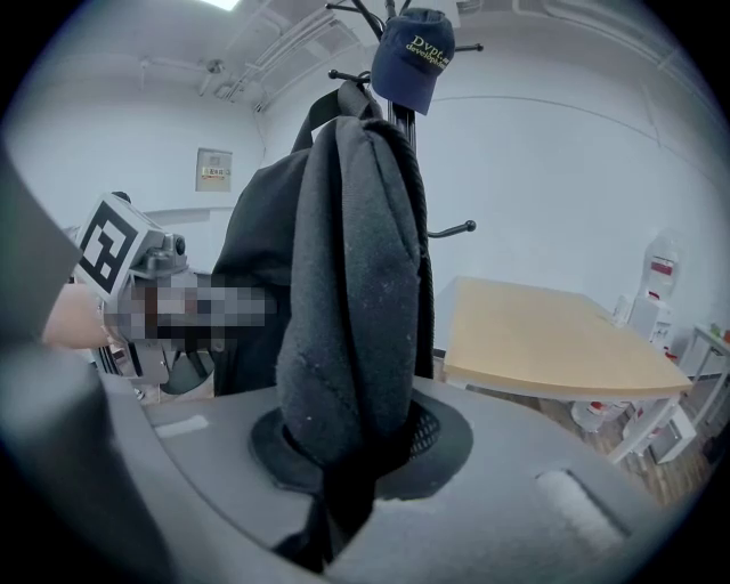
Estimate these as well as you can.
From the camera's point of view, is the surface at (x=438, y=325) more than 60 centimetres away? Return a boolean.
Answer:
true
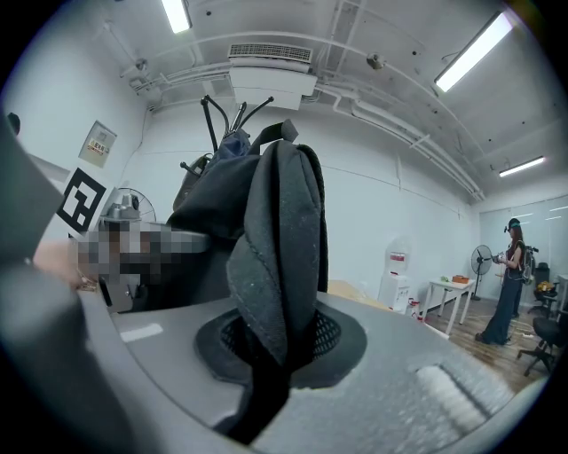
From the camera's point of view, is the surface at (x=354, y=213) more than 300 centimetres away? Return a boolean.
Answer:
false
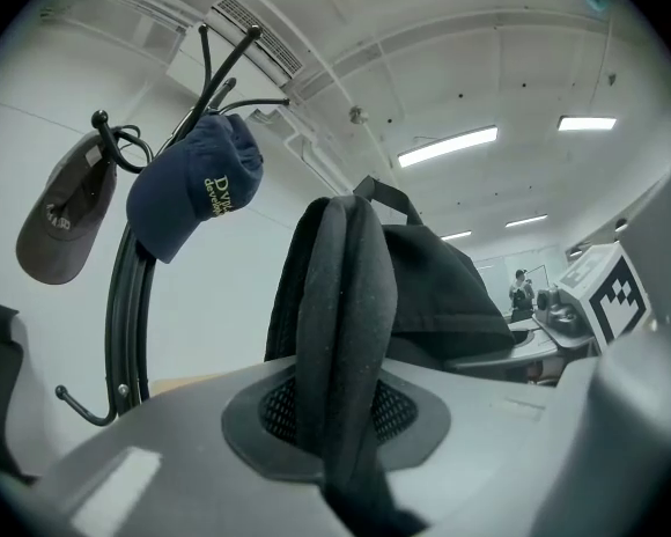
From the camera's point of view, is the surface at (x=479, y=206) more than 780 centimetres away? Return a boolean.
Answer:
false
